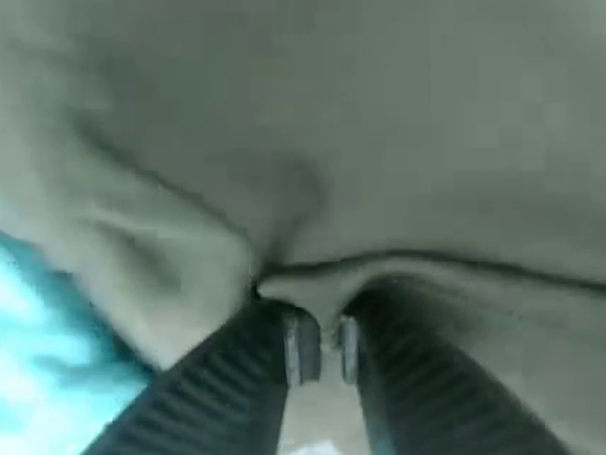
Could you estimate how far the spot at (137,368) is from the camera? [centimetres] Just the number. 13.3
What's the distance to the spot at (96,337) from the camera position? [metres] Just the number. 0.130
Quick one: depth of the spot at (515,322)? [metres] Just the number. 0.134
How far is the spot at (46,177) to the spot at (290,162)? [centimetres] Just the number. 4.2
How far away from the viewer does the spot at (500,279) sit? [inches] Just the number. 5.1
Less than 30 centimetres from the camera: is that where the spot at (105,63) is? yes
